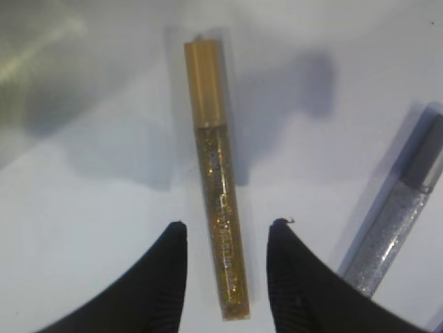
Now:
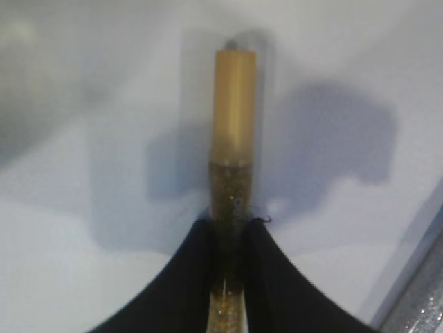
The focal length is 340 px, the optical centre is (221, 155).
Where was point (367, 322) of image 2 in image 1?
[337, 264]
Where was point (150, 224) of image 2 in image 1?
[162, 180]
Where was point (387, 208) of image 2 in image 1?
[349, 167]
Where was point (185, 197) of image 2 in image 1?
[189, 158]
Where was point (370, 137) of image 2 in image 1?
[332, 109]
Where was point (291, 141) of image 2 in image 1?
[272, 112]
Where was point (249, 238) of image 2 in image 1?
on the gripper
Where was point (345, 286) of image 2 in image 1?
[318, 233]
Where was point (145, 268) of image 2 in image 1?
[158, 217]
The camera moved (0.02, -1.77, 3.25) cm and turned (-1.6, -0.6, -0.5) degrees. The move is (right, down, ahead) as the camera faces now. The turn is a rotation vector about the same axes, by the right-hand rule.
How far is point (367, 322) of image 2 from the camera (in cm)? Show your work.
Same point in image 1: (337, 264)
Lens distortion: small
With the camera's turn undone = (337, 264) rotated by (1.6, 0.6, 0.5) degrees = (339, 255)
Parallax in y = 255 - 322 = -67 px
Pixels from centre = 255 - 155 = 100 px
Depth = (focal length · move down - pixels from centre · move ahead) / parallax = (340 · (-1.77) - 100 · 3.25) / (-67) = (-601.8 - 325) / (-67) = -926.8 / (-67) = 13.8 cm
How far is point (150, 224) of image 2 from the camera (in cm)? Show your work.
Same point in image 1: (162, 180)
Lens distortion: small
With the camera's turn undone = (162, 180) rotated by (1.6, 0.6, 0.5) degrees = (166, 170)
Parallax in y = 170 - 224 = -54 px
Pixels from centre = 170 - 155 = 15 px
Depth = (focal length · move down - pixels from centre · move ahead) / parallax = (340 · (-1.77) - 15 · 3.25) / (-54) = (-601.8 - 48.75) / (-54) = -650.55 / (-54) = 12.0 cm
